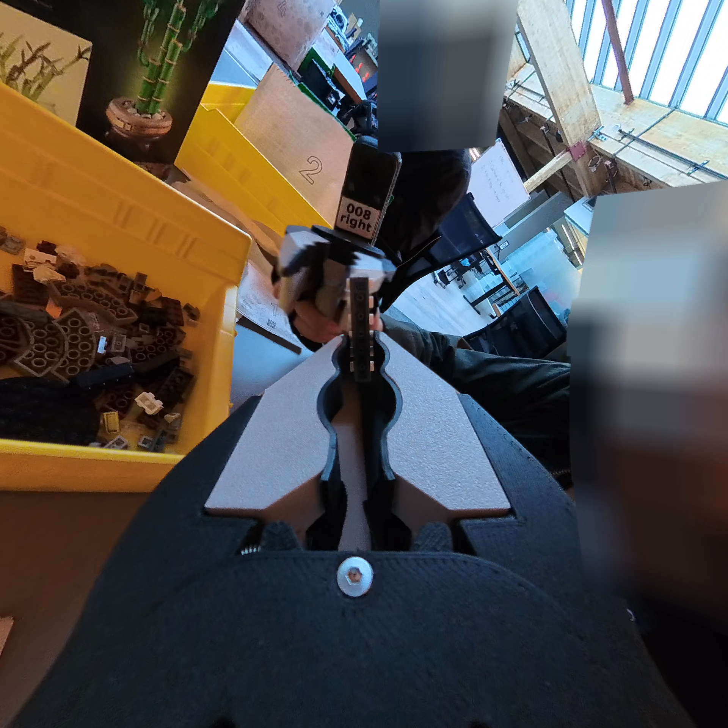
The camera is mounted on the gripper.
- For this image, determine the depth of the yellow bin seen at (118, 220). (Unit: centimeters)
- 24.3 cm
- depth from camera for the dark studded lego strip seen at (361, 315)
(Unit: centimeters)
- 13.2 cm
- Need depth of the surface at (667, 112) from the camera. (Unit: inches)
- 191.6 in
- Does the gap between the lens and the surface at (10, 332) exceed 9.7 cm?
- yes
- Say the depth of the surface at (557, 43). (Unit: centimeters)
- 460.3 cm
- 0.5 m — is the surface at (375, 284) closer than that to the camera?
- yes
